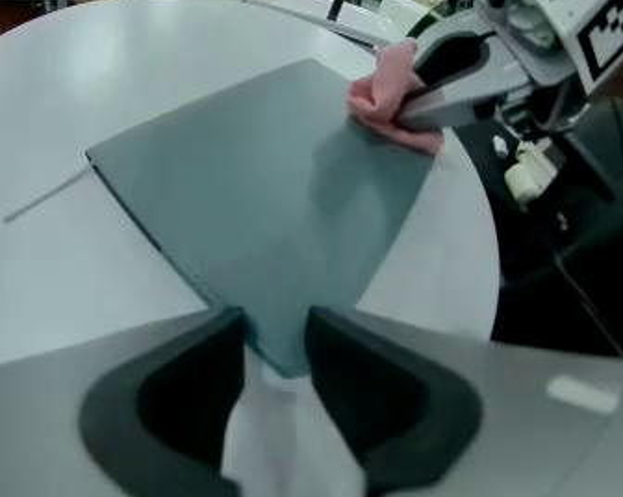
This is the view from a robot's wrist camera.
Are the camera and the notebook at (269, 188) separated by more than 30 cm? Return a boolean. false
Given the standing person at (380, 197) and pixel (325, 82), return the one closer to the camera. I don't see any standing person in this image.
